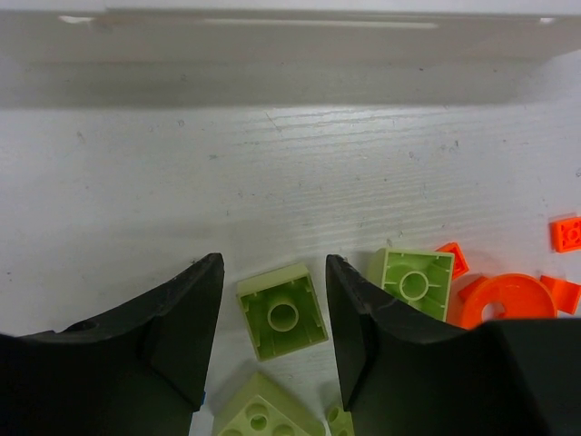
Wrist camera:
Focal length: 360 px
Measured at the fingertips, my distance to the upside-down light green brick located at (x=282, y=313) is 0.025m.
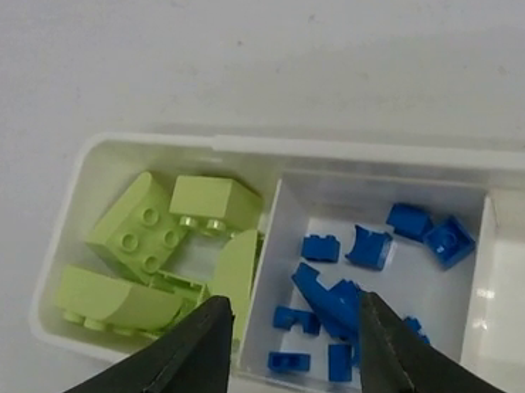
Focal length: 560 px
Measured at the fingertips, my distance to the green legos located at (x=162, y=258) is 0.143m.
